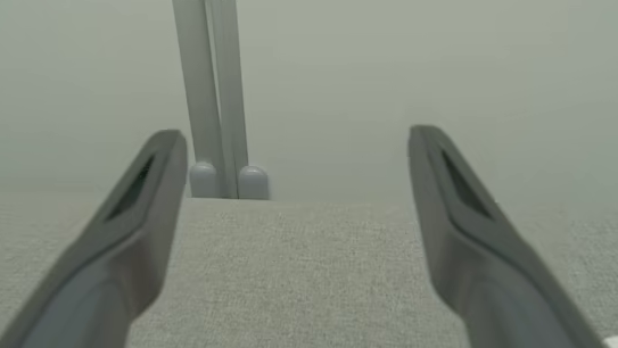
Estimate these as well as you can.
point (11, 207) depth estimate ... 45.1 centimeters
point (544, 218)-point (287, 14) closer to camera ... point (544, 218)
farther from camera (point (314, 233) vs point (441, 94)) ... point (441, 94)
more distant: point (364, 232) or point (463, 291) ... point (364, 232)
